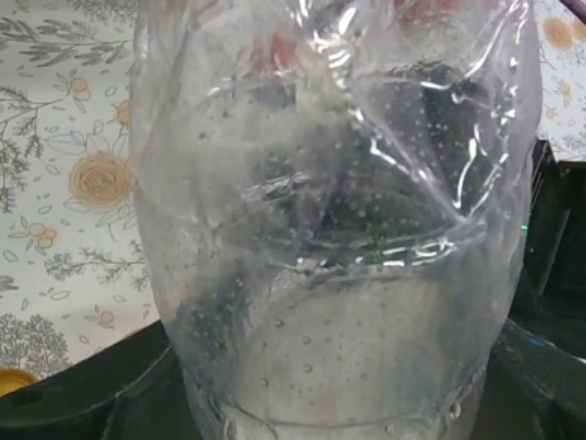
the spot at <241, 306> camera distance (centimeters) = 9
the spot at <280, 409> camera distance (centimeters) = 9
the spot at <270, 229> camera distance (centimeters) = 9
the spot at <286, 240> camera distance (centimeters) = 9
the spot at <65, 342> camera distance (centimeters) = 39
